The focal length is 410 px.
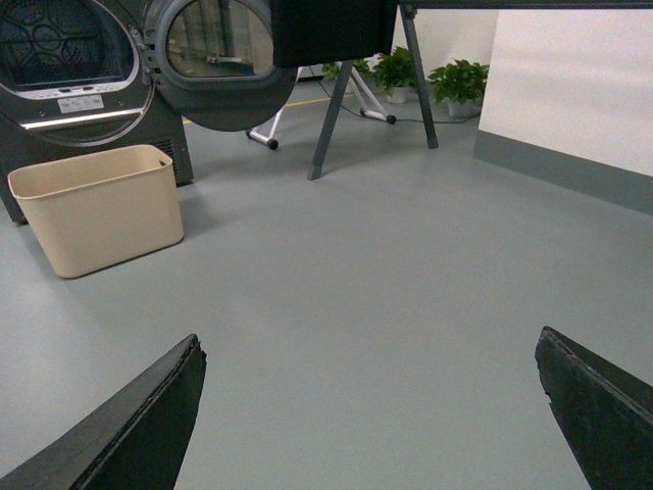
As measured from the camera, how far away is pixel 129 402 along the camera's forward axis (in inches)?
2.94

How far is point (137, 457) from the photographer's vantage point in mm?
72

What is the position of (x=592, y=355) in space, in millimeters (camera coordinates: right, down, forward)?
(57, 23, 87)

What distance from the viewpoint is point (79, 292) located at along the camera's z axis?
1012 mm

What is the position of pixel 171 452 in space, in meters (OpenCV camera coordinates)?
(-0.032, 0.042, 0.084)

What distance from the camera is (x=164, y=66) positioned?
1296 millimetres

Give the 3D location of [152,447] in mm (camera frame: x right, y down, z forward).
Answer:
(-33, 38, 77)

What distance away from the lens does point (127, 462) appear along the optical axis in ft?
0.226

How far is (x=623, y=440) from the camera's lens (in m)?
0.074

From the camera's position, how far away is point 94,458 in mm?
63

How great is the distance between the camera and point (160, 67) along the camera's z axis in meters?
1.297

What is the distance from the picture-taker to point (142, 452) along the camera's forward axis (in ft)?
0.240
